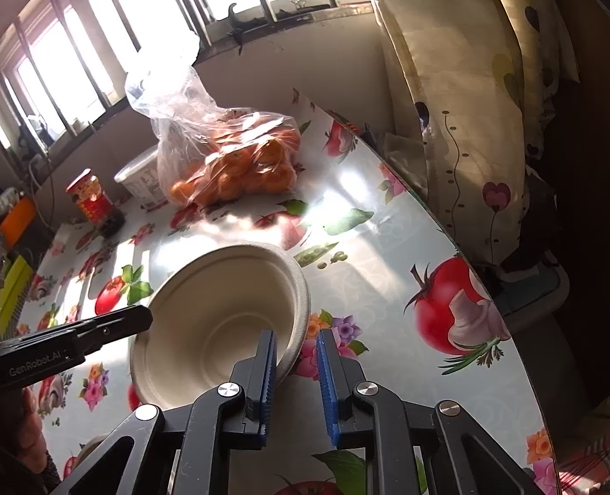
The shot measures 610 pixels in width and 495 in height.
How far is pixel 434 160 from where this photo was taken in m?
0.335

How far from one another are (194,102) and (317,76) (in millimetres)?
340

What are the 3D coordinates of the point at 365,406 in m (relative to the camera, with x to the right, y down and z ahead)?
(0.019, 0.048, 0.070)

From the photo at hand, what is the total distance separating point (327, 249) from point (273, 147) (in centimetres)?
14.8

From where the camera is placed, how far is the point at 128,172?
36.8cm

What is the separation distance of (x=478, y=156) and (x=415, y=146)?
0.805 ft

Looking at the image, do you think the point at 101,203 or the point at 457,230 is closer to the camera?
the point at 457,230

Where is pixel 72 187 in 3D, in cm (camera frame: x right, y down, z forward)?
(-42.4, -12.3, 35.1)

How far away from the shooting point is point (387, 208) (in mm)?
233

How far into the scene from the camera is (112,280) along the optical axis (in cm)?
31.7

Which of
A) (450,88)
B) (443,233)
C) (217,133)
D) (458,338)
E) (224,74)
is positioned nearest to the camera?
(458,338)

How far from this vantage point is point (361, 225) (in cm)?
24.1

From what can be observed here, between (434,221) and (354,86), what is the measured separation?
1.487ft

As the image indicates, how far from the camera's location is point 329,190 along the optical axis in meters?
0.296

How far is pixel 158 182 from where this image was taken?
40.8cm

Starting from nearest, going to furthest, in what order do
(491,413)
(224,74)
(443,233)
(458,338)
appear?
(491,413) < (458,338) < (443,233) < (224,74)

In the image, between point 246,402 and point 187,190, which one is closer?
point 246,402

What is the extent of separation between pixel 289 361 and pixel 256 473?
0.279ft

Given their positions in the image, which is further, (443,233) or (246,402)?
(443,233)

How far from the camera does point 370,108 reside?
537mm

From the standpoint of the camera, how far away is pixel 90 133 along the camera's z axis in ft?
1.547

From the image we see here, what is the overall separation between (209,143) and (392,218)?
0.851 feet

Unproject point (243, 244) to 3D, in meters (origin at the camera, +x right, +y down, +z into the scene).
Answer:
(-0.044, -0.003, 0.188)
